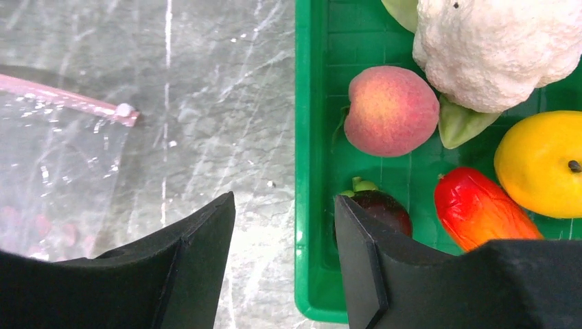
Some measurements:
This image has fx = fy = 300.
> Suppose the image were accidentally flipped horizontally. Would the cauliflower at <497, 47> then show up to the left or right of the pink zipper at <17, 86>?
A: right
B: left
B
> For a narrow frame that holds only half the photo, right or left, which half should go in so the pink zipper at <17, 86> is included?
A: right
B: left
B
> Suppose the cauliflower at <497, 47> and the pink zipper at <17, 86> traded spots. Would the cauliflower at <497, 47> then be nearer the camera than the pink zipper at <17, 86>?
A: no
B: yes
A
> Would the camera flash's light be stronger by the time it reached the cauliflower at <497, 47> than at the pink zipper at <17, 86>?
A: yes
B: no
A
